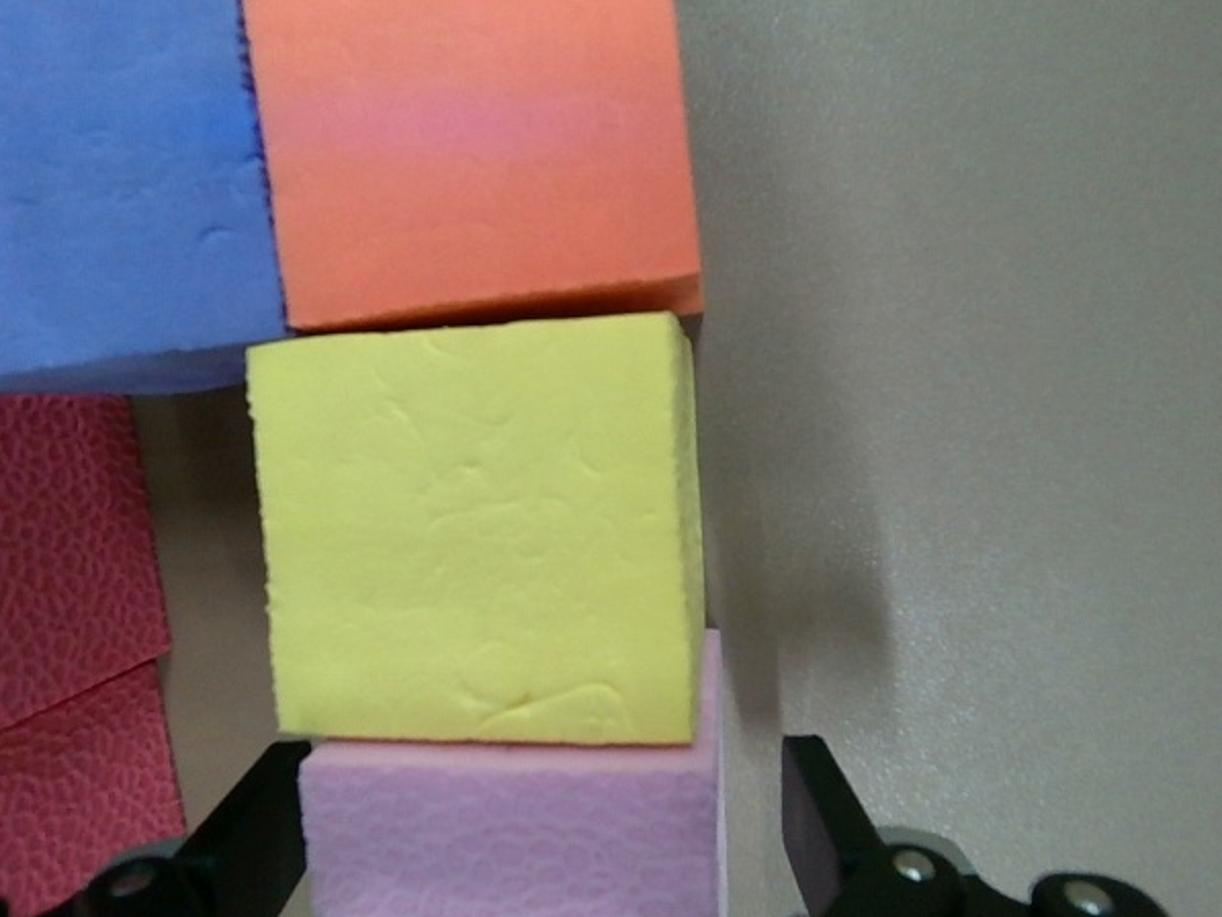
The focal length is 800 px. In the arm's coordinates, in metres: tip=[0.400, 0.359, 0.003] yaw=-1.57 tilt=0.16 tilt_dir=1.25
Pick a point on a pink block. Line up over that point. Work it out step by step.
Pink block: at (490, 846)
Where the gripper would land: (550, 747)
Offset right in the image ≈ 0.003 m
Offset up in the image ≈ 0.010 m (as if seen from straight overhead; perspective puts the point's pixel below the landing spot)
Image right, in the arm's axes = (cos(yaw), sin(yaw)) = (cos(-1.57), sin(-1.57)) = (0.001, -1.000)
Image up, in the arm's axes = (-sin(yaw), cos(yaw)) = (1.000, 0.001)
Move = offset right · image right + offset up · image up = 0.003 · (0.001, -1.000) + 0.010 · (1.000, 0.001) = (0.010, -0.003) m
Target = tip + move = (0.400, 0.359) + (0.010, -0.003) = (0.410, 0.356) m
Distance to move = √(0.010² + (-0.003)²) = 0.010 m
Lined up before moving (within 0.02 m)? 0.010 < 0.02, so yes
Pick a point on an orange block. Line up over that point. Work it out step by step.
Orange block: at (477, 140)
Where the gripper would land: (550, 747)
Offset right in the image ≈ 0.003 m
Offset up in the image ≈ 0.106 m
Image right, in the arm's axes = (cos(yaw), sin(yaw)) = (cos(-1.57), sin(-1.57)) = (0.001, -1.000)
Image up, in the arm's axes = (-sin(yaw), cos(yaw)) = (1.000, 0.001)
Move = offset right · image right + offset up · image up = 0.003 · (0.001, -1.000) + 0.106 · (1.000, 0.001) = (0.106, -0.003) m
Target = tip + move = (0.400, 0.359) + (0.106, -0.003) = (0.506, 0.356) m
Distance to move = √(0.106² + (-0.003)²) = 0.106 m
Lined up before moving (within 0.02 m)? 0.106 ≥ 0.02, so no
